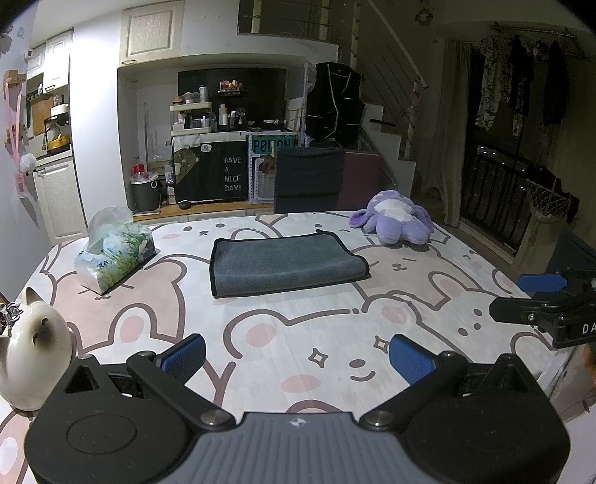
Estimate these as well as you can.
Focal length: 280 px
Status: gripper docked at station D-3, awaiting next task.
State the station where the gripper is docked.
Station D-3
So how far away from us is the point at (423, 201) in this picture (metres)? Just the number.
2.877
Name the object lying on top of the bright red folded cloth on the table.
The folded cloth on the table is dark grey with black edging, not bright red, and nothing is lying on it.
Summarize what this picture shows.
A black gripper with blue pads faces a table holding a folded grey cloth, a plush toy, a tissue pack and a white ceramic figure, with a kitchen area and a staircase behind.
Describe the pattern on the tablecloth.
It has large outlined cartoon animal faces with pink cheeks on a pale background.
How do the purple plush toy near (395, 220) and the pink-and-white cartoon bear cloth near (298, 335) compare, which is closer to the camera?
pink-and-white cartoon bear cloth
